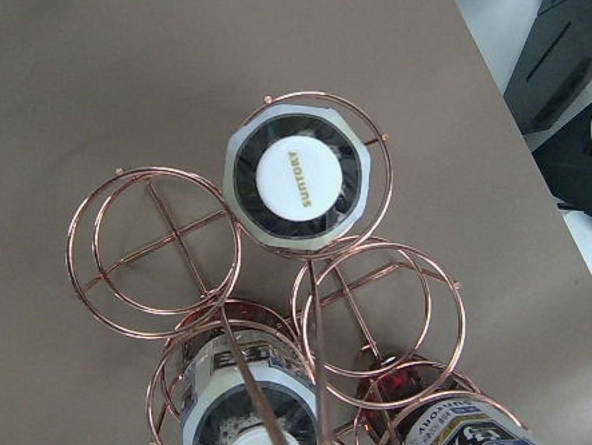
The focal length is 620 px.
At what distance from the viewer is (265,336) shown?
0.343 metres

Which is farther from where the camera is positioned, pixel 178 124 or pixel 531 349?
pixel 531 349

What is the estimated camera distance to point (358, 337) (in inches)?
17.32

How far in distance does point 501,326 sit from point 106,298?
0.278 m

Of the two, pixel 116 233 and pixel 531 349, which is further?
pixel 531 349

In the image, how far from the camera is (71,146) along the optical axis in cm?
41.6

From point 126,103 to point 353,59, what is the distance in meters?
0.159

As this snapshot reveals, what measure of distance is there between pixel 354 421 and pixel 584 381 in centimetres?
17.6

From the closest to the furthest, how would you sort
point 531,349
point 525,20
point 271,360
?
point 271,360
point 531,349
point 525,20

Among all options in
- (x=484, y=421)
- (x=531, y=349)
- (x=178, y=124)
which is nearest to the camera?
(x=484, y=421)

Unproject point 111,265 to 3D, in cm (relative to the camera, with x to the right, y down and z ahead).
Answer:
(-12.5, 2.9, 42.3)

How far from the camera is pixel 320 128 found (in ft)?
0.797

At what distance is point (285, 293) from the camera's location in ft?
1.423

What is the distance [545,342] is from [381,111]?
20.4 centimetres

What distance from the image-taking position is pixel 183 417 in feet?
0.873

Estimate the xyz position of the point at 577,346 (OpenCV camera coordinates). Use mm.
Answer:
(203, 90, 452)

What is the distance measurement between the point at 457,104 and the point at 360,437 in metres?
0.244

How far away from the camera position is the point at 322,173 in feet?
0.710

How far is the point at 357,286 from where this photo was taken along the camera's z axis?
17.18 inches

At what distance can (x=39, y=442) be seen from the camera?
425 mm

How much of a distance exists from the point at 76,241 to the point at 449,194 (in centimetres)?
25.9

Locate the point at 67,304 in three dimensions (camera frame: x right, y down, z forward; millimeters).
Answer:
(-154, 55, 421)

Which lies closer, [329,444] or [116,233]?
[329,444]
